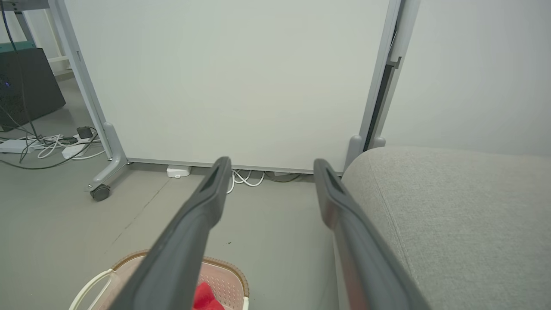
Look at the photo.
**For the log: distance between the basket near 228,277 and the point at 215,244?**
roughly 22.3 cm

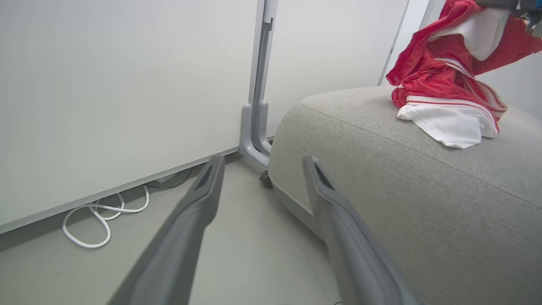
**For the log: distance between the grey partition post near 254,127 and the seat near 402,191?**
roughly 55.5 cm

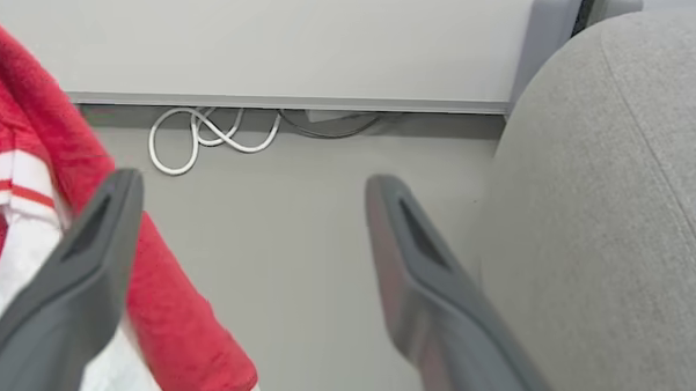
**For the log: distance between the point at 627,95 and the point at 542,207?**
roughly 8.5 cm

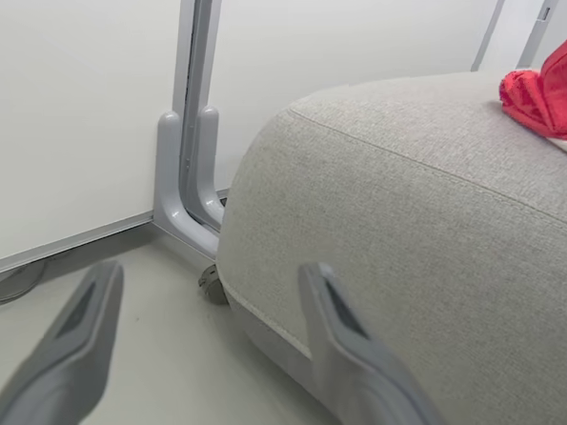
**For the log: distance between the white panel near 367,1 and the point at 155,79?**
roughly 49.7 cm

